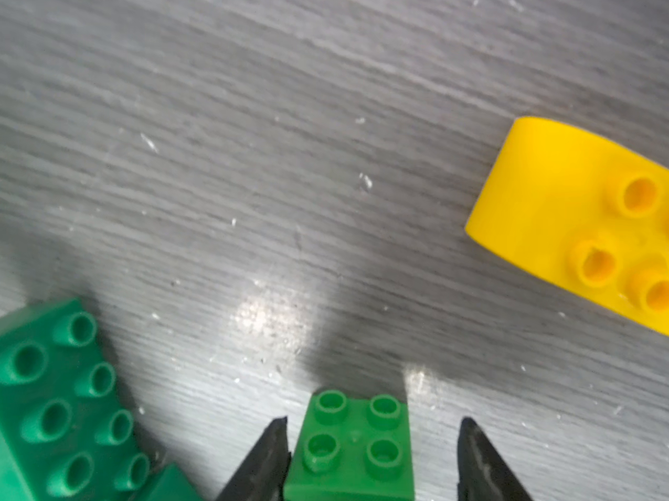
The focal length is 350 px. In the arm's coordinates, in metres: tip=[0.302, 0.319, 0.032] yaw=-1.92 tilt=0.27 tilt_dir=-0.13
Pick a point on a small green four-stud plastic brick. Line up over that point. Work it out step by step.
Small green four-stud plastic brick: pixel (353, 460)
Spot straight below the gripper: (382, 434)
Error right in the picture: about -0.007 m
Error up in the picture: about -0.001 m
Picture right, in the arm's axes = (cos(yaw), sin(yaw)) = (cos(-1.92), sin(-1.92)) = (-0.342, -0.940)
Picture up, in the arm's axes = (-sin(yaw), cos(yaw)) = (0.940, -0.342)
Move = error right * picture right + error up * picture up = -0.007 * (-0.342, -0.940) + (-0.001) * (0.940, -0.342) = (0.001, 0.007) m
Target = tip + move = (0.302, 0.319) + (0.001, 0.007) = (0.303, 0.326) m
Length of the move = sqrt(0.001^2 + 0.007^2) = 0.007 m
Lined up before moving (within 0.02 m)? 0.007 < 0.02, so yes
